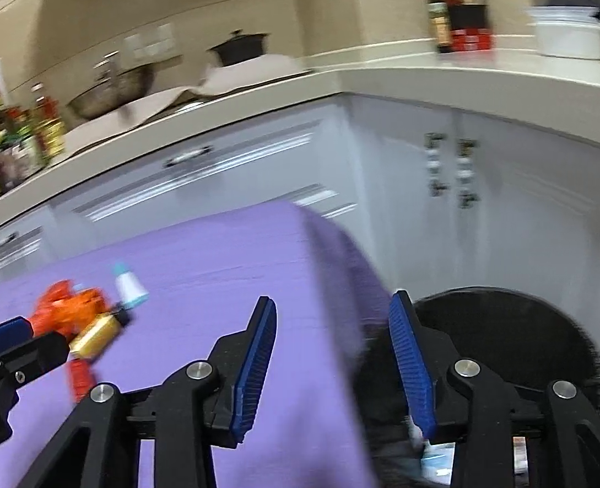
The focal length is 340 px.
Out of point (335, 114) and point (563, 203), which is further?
point (335, 114)

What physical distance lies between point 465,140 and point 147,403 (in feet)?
1.673

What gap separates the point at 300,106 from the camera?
0.780 m

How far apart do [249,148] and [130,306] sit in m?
0.570

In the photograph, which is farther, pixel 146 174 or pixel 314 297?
pixel 146 174

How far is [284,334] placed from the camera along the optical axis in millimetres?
237

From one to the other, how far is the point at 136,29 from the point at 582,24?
1.396 metres

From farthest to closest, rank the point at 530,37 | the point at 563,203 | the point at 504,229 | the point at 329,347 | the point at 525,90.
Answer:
the point at 530,37, the point at 504,229, the point at 563,203, the point at 525,90, the point at 329,347

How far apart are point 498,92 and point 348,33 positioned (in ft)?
2.298

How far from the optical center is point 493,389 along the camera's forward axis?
66 millimetres

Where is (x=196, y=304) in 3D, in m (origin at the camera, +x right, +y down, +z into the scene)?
(-0.092, 0.054, 0.290)

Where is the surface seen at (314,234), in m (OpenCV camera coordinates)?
(0.018, -0.012, 0.413)

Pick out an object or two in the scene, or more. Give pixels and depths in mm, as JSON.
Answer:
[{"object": "orange wrapper", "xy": [68, 306], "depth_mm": 263}, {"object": "black bin", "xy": [509, 342], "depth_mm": 353}]

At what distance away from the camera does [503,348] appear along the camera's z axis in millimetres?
358

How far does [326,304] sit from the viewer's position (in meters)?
0.277

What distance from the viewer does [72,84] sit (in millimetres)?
998

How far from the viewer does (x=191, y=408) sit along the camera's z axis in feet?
0.221

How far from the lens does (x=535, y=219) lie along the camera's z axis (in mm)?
388
